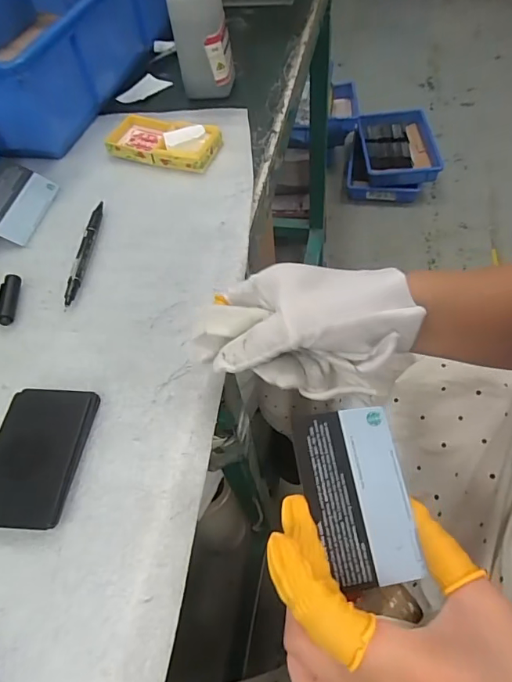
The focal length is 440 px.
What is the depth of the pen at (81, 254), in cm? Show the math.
Opposite edges: (102, 201), (66, 306)
Physical span across the line of sight ≈ 9.6 cm
Span in the image = √((102 − 66)² + (306 − 201)²) = 111 px
Depth = focal length × physical span ÷ span in the image = 440 × 9.6 ÷ 111 = 38.1 cm
